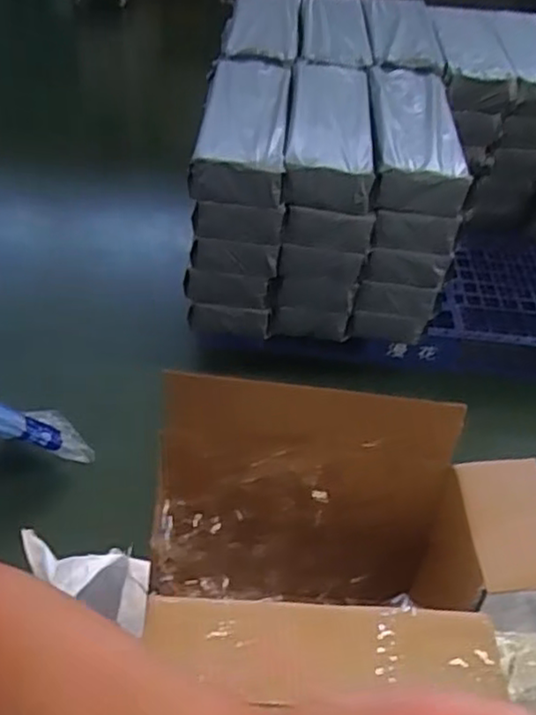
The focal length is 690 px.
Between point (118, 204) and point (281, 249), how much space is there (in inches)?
39.89

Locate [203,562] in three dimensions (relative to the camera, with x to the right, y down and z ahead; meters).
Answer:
(-0.101, 0.319, 1.075)

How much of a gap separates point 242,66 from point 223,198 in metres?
0.637

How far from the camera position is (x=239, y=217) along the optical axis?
5.639 feet

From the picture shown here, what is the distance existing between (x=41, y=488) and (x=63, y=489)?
0.184 ft

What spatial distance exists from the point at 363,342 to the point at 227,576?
4.070ft

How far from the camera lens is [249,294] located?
6.224 ft

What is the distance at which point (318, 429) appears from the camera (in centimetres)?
96.0

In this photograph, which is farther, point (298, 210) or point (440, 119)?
point (440, 119)

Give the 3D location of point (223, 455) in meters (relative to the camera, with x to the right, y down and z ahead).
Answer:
(-0.065, 0.143, 1.009)

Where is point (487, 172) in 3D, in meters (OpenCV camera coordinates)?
(0.793, -0.670, 2.529)

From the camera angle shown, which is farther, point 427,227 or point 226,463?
point 427,227

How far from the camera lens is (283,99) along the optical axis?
75.47 inches

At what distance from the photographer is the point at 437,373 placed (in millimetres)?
2262

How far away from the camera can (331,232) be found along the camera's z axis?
1.800 meters

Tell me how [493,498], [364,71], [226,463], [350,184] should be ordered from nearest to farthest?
[493,498] → [226,463] → [350,184] → [364,71]

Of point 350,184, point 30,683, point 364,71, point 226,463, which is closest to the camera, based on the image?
point 30,683

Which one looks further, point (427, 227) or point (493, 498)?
point (427, 227)

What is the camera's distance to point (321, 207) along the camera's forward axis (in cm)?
174.9

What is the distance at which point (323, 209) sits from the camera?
175.3cm

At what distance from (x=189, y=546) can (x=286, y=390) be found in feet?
1.030

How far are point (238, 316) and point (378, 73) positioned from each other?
0.908 metres

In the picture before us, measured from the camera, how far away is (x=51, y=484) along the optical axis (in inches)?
72.06
